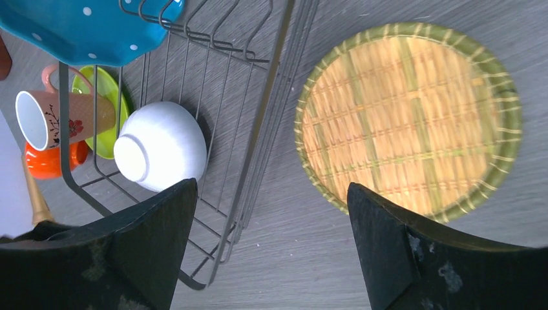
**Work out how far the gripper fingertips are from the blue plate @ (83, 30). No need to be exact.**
That's about 10 inches.

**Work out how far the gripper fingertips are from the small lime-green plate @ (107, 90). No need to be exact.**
That's about 16 inches.

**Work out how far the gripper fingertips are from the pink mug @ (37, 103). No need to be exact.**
That's about 15 inches.

